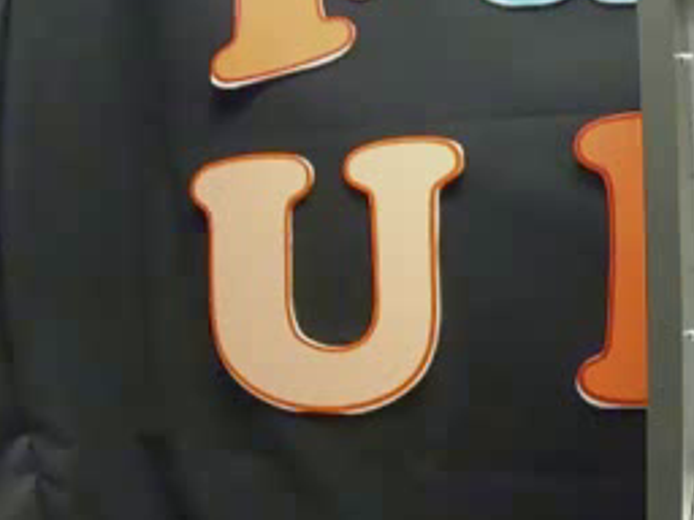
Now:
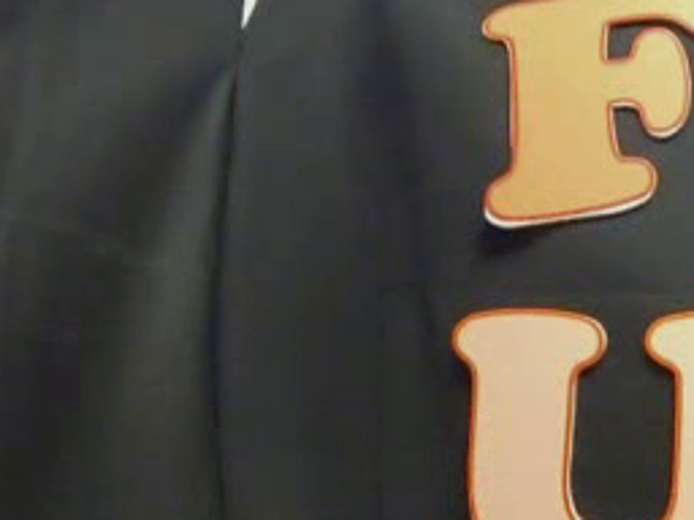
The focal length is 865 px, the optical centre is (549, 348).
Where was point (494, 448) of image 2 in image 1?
[229, 280]
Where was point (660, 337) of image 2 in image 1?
[355, 166]
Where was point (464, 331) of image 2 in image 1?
[200, 181]
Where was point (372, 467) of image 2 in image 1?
[135, 315]
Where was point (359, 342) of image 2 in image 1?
[122, 205]
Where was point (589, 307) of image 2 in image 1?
[299, 148]
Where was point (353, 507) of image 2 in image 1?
[122, 352]
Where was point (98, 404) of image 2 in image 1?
out of view
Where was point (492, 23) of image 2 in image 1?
out of view
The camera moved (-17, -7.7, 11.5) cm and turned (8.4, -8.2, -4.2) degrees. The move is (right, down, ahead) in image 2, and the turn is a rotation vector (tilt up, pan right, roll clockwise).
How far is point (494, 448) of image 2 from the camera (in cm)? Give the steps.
Same point in image 1: (229, 280)
Lens distortion: too large to triangulate
Estimated depth ≈ 87.0 cm
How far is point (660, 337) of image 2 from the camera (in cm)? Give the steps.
Same point in image 1: (355, 166)
Lens distortion: too large to triangulate
Estimated depth ≈ 82.2 cm
